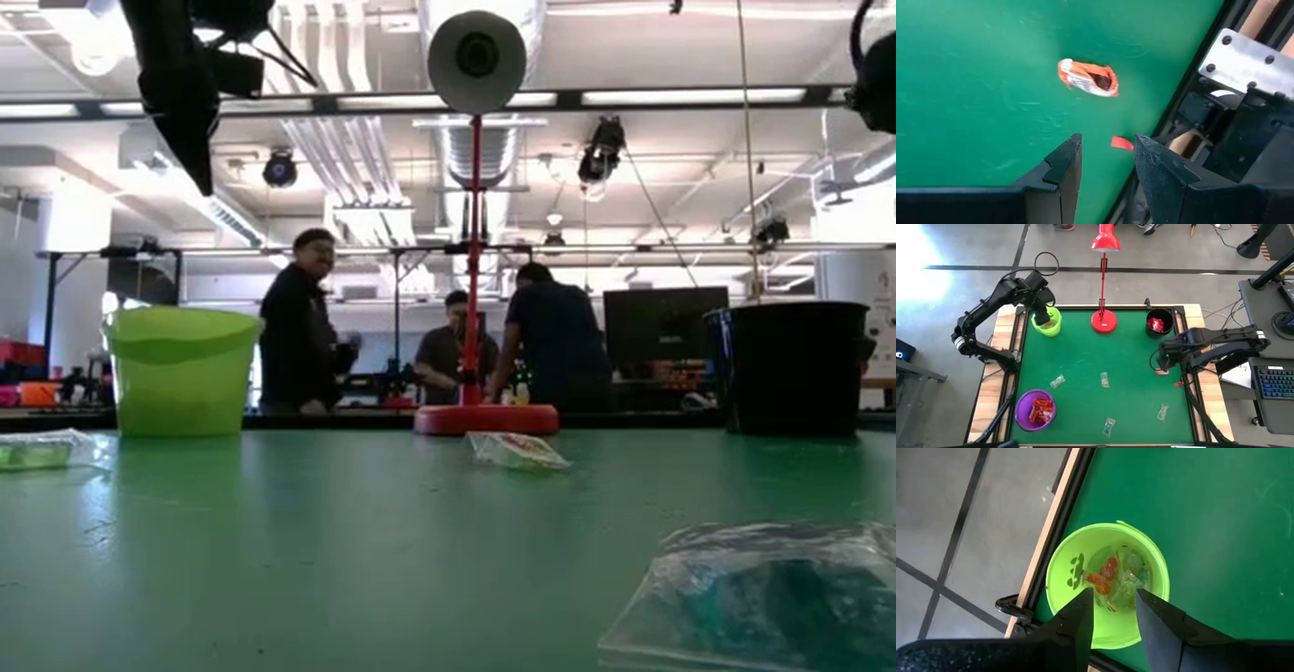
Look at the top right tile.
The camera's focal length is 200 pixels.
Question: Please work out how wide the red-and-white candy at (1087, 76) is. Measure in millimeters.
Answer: 30 millimeters

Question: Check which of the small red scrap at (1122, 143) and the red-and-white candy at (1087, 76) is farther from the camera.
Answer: The small red scrap

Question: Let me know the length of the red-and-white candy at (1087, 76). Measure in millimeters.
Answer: 66 millimeters

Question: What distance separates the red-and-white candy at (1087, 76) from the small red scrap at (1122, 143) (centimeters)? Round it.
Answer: 11 centimeters

